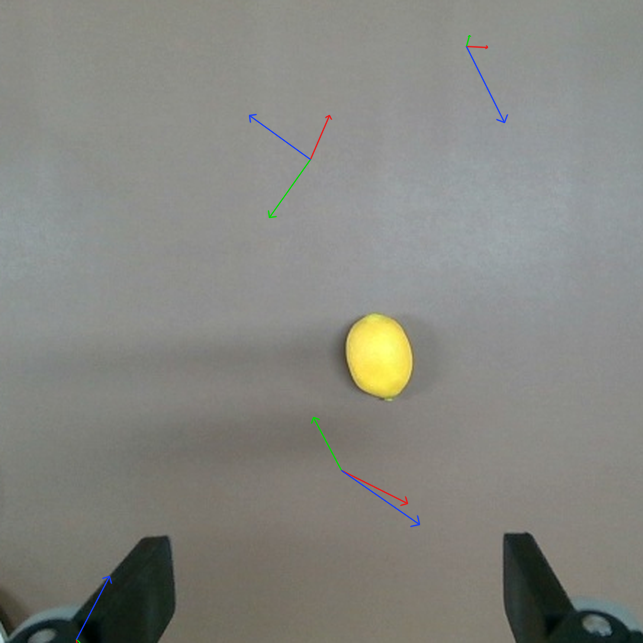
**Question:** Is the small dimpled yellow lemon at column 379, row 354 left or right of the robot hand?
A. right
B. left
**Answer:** A. right

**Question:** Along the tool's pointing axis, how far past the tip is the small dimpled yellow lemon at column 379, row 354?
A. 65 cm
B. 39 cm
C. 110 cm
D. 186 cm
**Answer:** B. 39 cm

